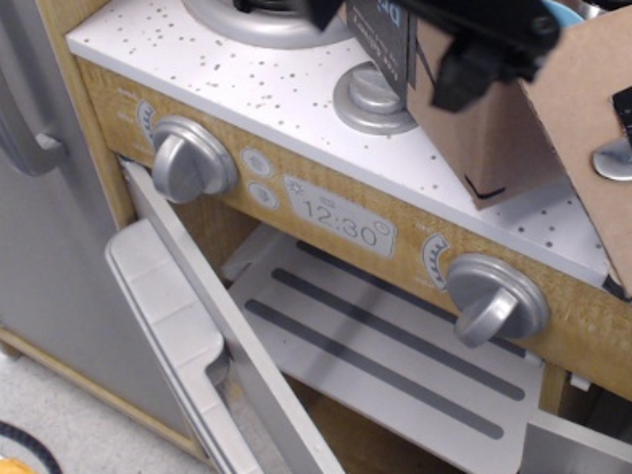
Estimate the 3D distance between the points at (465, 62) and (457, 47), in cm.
0.6
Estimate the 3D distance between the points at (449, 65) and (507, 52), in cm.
1.7
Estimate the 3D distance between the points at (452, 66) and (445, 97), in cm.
3.0
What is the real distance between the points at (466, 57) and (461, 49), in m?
0.005
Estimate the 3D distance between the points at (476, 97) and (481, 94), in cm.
0.3
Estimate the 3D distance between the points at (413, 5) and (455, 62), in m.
0.022
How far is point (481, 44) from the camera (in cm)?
27.7
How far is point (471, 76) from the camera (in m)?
0.279
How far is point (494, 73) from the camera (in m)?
0.284
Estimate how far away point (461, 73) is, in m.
0.281
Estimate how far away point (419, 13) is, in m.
0.287
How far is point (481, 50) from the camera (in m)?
0.276
